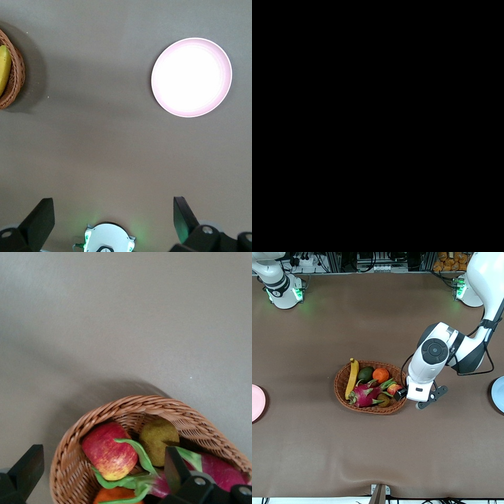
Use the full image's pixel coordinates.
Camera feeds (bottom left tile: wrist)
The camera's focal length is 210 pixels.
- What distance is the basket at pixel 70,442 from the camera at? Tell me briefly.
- The camera sees the basket at pixel 70,442 at a depth of 0.252 meters.
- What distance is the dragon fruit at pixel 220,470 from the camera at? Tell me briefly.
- The camera sees the dragon fruit at pixel 220,470 at a depth of 0.264 meters.
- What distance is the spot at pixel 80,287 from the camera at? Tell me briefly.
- The camera sees the spot at pixel 80,287 at a depth of 0.286 meters.
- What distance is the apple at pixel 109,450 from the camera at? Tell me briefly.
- The camera sees the apple at pixel 109,450 at a depth of 0.243 meters.
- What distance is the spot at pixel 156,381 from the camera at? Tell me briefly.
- The camera sees the spot at pixel 156,381 at a depth of 0.320 meters.
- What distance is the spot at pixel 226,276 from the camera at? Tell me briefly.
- The camera sees the spot at pixel 226,276 at a depth of 0.304 meters.
